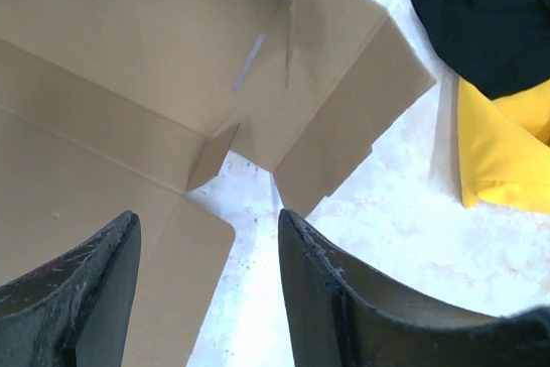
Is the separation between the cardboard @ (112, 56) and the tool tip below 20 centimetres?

No.

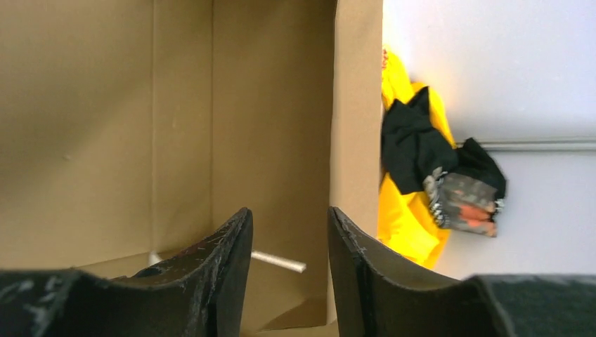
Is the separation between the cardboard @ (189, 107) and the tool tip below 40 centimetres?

Yes.

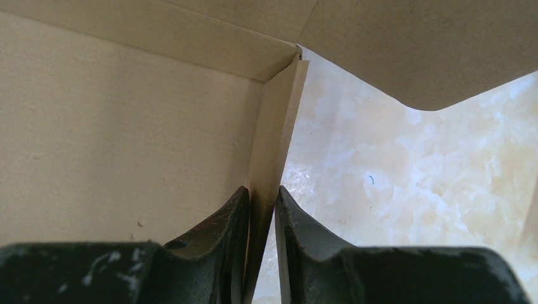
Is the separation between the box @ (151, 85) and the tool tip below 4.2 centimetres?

No.

